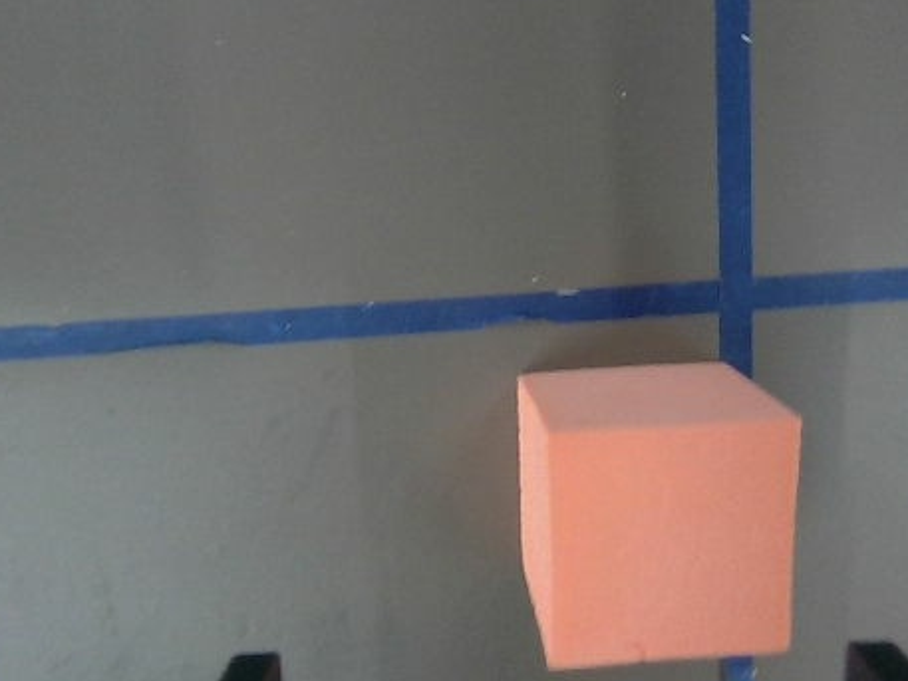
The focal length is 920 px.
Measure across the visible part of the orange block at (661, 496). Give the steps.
Actual span ≈ 8.1 cm
Edges: (655, 365), (669, 659)
Span in the image = √((669 - 655)² + (659 - 365)²) = 294 px
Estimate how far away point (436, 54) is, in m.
0.253
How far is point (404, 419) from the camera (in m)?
0.272
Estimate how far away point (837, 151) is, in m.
0.265
